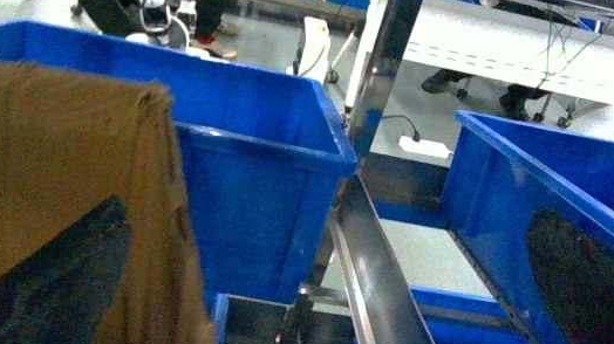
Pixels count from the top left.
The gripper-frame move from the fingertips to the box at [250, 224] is 4.5 centimetres left, 25.4 centimetres down and 25.7 centimetres forward.
